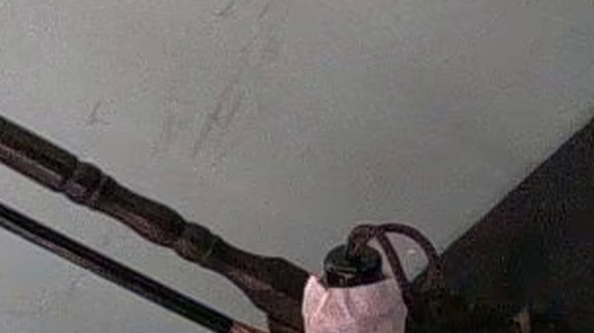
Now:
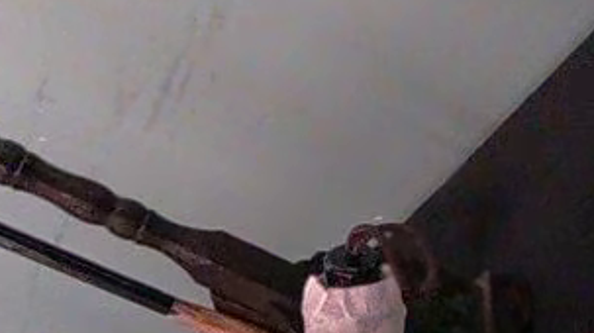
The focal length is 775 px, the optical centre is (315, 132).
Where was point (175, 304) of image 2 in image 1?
[233, 326]
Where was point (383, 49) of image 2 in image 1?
[428, 89]
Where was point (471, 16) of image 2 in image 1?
[515, 60]
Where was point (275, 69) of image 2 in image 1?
[322, 103]
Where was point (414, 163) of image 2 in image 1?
[451, 199]
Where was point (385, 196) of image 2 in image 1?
[420, 231]
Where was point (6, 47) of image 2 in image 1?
[65, 71]
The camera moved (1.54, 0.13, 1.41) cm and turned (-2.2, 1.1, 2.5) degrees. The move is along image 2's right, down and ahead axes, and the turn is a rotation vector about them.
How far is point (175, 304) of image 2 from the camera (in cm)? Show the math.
In image 1: (233, 326)
Lens distortion: small
With the camera's turn undone = (233, 326) rotated by (2.2, -1.1, -2.5) degrees = (227, 299)
Parallax in x = 227 - 175 = 52 px
Pixels from centre = 227 - 315 = -88 px
Depth = (focal length * move right - pixels from centre * move ahead) / parallax = (775 * 1.54 - (-88) * 1.41) / 52 = (1193.5 - (-124.08)) / 52 = 1317.58 / 52 = 25.3 cm
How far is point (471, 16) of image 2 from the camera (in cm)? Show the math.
In image 1: (515, 60)
Lens distortion: small
With the camera's turn undone = (515, 60) rotated by (2.2, -1.1, -2.5) degrees = (496, 22)
Parallax in x = 496 - 471 = 25 px
Pixels from centre = 496 - 315 = 181 px
Depth = (focal length * move right - pixels from centre * move ahead) / parallax = (775 * 1.54 - 181 * 1.41) / 25 = (1193.5 - 255.21) / 25 = 938.29 / 25 = 37.5 cm
